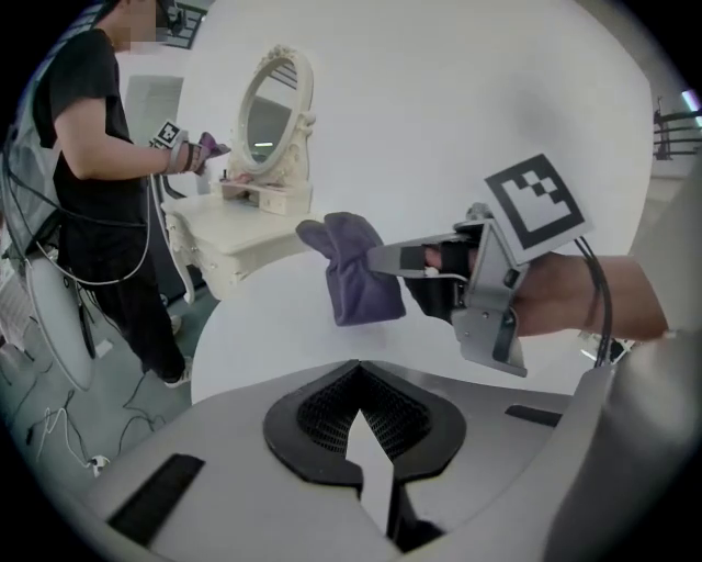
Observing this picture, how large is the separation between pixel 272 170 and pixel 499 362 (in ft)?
3.028

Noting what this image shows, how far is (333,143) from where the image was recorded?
527mm

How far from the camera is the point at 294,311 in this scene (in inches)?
8.90

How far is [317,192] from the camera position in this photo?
25.35 inches

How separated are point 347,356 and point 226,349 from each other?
0.454ft

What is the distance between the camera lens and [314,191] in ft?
2.128

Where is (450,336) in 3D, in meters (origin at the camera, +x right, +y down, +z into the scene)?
(0.156, 0.091, 0.242)

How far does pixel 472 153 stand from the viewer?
365 mm

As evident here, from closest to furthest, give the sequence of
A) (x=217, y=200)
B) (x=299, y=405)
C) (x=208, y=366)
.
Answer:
(x=299, y=405) → (x=208, y=366) → (x=217, y=200)

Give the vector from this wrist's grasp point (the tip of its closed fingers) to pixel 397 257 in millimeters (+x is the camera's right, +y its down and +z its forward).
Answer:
(28, -73, 26)

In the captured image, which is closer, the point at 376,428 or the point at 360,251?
the point at 376,428

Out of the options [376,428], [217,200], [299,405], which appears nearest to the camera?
[299,405]

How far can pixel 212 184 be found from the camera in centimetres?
72.0

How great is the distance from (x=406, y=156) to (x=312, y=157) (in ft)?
1.257

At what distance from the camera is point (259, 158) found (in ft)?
2.243

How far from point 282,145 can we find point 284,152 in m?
0.031

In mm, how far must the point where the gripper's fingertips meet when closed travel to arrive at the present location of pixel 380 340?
110

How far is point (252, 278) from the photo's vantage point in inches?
10.45

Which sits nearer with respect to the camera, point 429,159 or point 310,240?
point 310,240

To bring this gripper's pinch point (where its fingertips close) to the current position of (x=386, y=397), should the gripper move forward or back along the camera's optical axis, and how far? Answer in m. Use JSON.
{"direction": "back", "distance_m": 0.035}

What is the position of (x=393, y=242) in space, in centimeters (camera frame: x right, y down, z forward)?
(14.3, -14.4, 59.4)

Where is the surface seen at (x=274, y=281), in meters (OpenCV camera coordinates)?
(-0.138, 0.001, 0.272)

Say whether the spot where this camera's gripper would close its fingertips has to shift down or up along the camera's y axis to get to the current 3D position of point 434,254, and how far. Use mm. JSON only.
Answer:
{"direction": "up", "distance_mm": 74}

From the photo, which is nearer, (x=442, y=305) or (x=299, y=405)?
(x=299, y=405)

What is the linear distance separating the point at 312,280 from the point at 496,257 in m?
0.271

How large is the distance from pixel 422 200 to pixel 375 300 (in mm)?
488

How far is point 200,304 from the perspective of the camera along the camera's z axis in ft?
3.249
